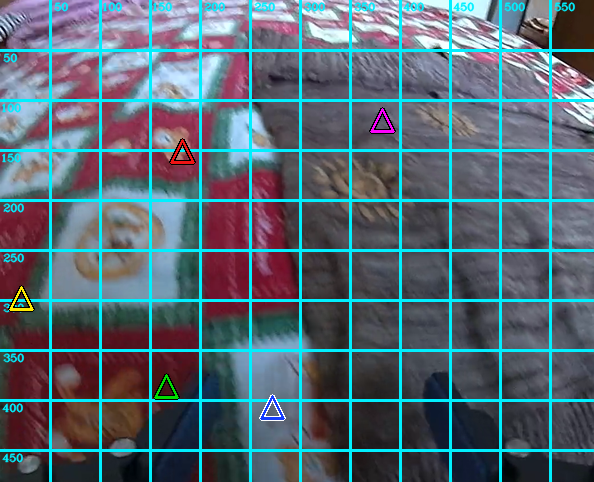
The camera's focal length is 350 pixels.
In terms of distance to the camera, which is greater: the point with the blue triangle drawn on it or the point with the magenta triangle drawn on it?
the point with the magenta triangle drawn on it

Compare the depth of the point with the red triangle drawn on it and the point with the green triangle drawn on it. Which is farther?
the point with the red triangle drawn on it

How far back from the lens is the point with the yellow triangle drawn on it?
about 13.2 cm

